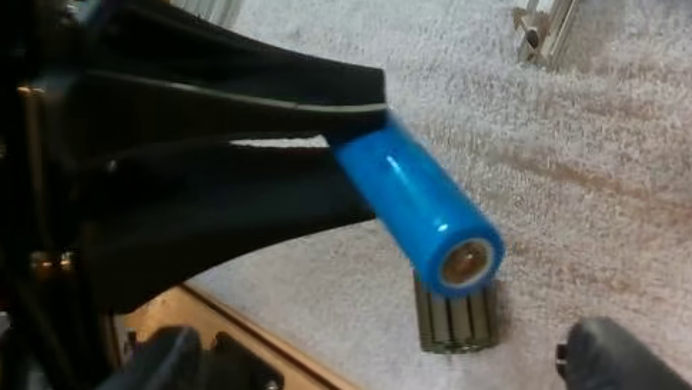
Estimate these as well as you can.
Where would you grab the blue cylinder at column 454, row 249, its left or right side, to pull it in toward the middle of the image? Left.
Poking the blue cylinder at column 454, row 249 so it moves away from the image's vertical centre line: left or right side? Left.
